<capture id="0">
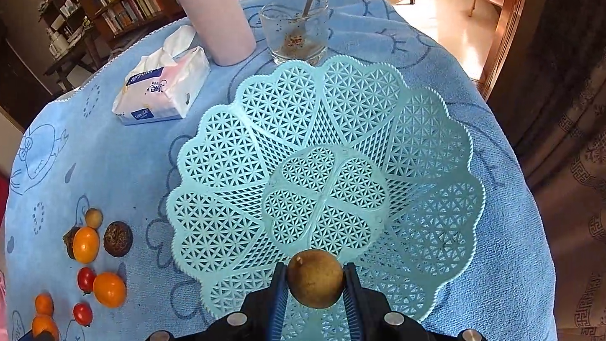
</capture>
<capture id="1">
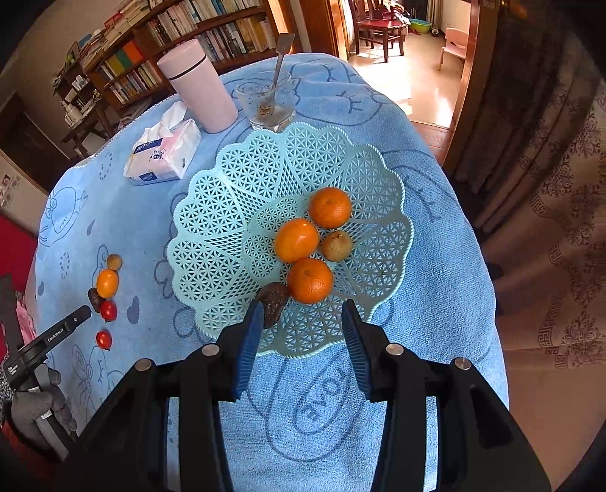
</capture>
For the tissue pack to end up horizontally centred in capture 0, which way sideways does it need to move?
right
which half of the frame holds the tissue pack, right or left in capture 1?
left
